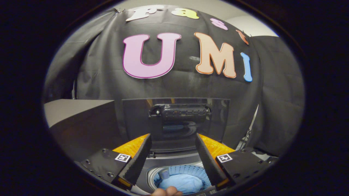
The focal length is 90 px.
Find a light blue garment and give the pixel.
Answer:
[184,183]

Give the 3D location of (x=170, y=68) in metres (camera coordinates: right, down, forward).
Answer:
(-0.030, -0.185, 0.409)

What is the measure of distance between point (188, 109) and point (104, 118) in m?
0.229

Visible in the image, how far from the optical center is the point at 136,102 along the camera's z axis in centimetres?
23.5

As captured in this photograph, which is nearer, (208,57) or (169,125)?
(169,125)

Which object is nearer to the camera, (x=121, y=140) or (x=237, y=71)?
(x=121, y=140)

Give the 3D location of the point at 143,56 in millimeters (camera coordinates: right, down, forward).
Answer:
(-168, -261, 378)

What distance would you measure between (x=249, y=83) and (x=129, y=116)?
0.844 meters

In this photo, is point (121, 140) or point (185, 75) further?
point (185, 75)

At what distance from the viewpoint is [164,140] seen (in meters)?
0.277

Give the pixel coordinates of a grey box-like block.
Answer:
(79, 122)

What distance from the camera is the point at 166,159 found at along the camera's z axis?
0.763ft

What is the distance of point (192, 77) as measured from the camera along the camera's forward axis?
1.432 feet

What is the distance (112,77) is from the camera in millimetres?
371

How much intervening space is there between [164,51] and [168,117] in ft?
1.220

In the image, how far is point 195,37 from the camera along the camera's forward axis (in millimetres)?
382

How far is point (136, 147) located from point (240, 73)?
732 millimetres

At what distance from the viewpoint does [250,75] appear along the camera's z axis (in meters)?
0.540

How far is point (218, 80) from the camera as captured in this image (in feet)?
1.544
